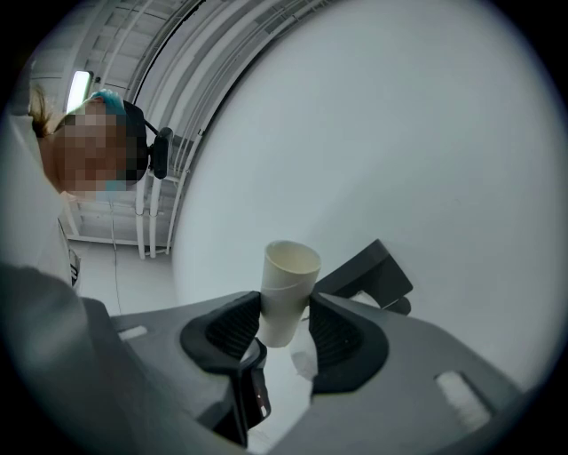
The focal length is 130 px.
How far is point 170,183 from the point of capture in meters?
1.539

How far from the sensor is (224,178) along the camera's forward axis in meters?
0.631

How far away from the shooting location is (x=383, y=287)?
18.5cm

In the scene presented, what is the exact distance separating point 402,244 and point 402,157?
160mm

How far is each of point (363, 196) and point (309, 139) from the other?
0.717 feet

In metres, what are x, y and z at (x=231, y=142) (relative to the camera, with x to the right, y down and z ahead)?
(-0.313, -0.485, 0.662)

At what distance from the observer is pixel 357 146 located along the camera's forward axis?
0.798ft

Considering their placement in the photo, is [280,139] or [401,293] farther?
[280,139]

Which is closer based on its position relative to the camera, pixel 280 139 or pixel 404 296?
pixel 404 296

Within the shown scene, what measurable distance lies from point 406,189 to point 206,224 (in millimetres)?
885

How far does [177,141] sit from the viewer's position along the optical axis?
3.317 feet

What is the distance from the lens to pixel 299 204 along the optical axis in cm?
32.4

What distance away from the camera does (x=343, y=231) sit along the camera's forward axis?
0.252 metres

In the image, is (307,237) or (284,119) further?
(284,119)

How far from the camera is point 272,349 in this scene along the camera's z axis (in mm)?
331

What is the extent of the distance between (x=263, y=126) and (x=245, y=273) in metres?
0.576

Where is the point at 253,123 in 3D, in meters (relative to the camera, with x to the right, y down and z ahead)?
(-0.153, -0.486, 0.530)
